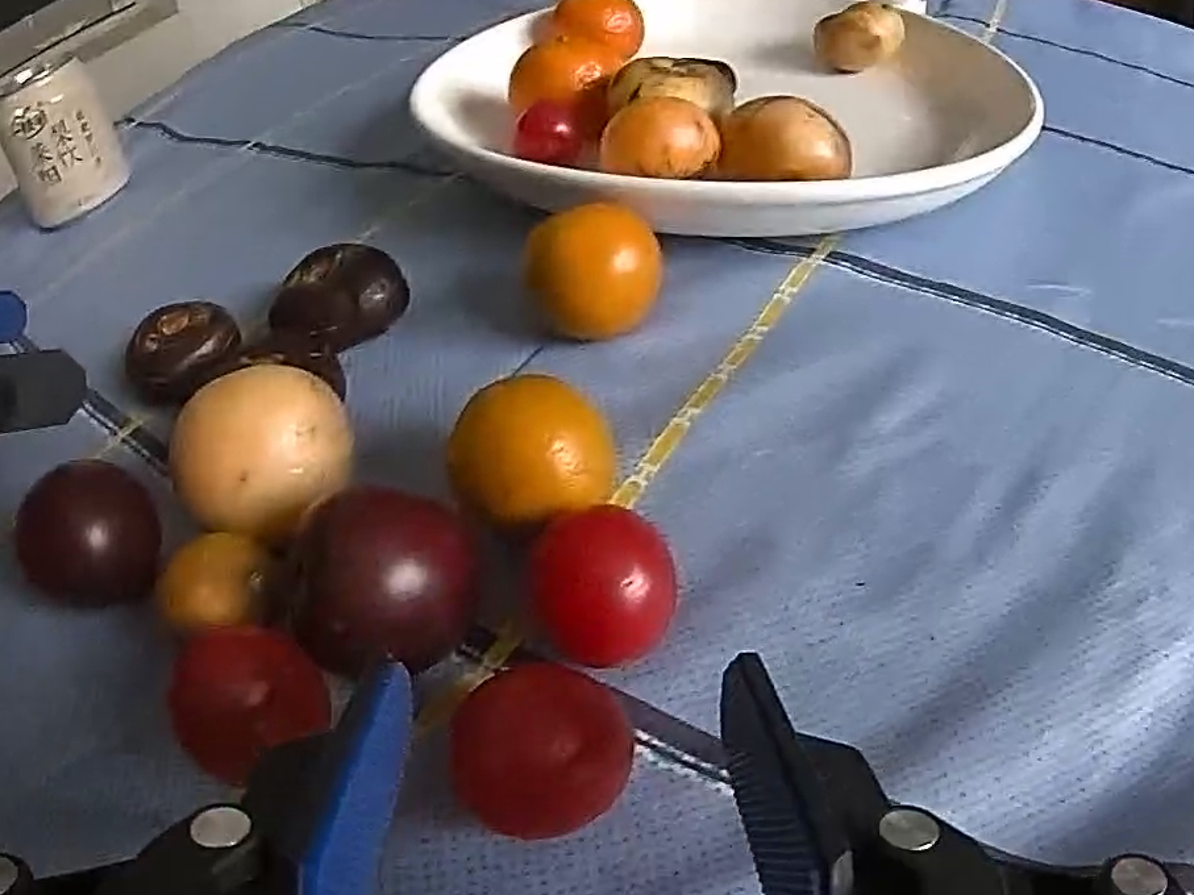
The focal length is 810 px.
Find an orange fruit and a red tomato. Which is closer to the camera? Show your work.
Orange fruit: at (589, 263), depth ≈ 20.8 cm
Red tomato: at (545, 745), depth ≈ 12.6 cm
Comparison: 12.6 < 20.8
Answer: red tomato
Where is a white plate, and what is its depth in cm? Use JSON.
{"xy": [932, 121], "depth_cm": 29.9}
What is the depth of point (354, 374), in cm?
23.6
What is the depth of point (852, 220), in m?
0.225
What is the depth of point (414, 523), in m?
0.152
